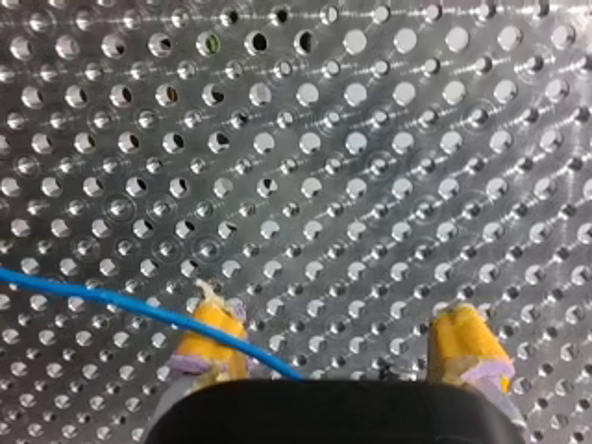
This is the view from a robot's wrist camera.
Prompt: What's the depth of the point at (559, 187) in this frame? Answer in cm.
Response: 23.2 cm.

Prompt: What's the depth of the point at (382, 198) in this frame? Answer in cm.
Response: 24.5 cm.

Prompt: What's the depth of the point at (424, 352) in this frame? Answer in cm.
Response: 26.8 cm.

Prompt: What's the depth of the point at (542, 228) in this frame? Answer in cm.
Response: 24.2 cm.

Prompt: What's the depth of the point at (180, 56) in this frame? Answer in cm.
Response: 23.7 cm.

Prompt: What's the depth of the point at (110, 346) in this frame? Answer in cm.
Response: 29.2 cm.

